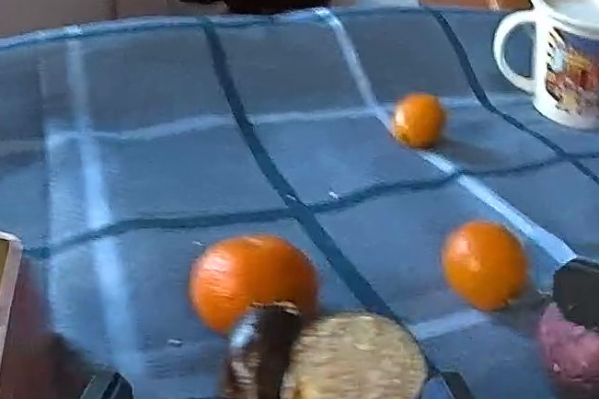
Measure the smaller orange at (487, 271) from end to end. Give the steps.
Physical size: about 3.9 cm
Opposite edges: (464, 224), (505, 306)
Apparent size = sqrt((505 - 464)^2 + (306 - 224)^2) = 92 px
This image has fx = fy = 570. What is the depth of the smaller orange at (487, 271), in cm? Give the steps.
Depth = focal length * physical size / apparent size = 570 * 3.9 / 92 = 24.2 cm
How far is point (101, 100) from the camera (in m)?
0.37
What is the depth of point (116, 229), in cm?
27.3
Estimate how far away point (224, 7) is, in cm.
203.9
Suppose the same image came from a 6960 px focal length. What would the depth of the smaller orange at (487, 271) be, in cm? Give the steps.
Depth = focal length * physical size / apparent size = 6960 * 3.9 / 92 = 295.0 cm
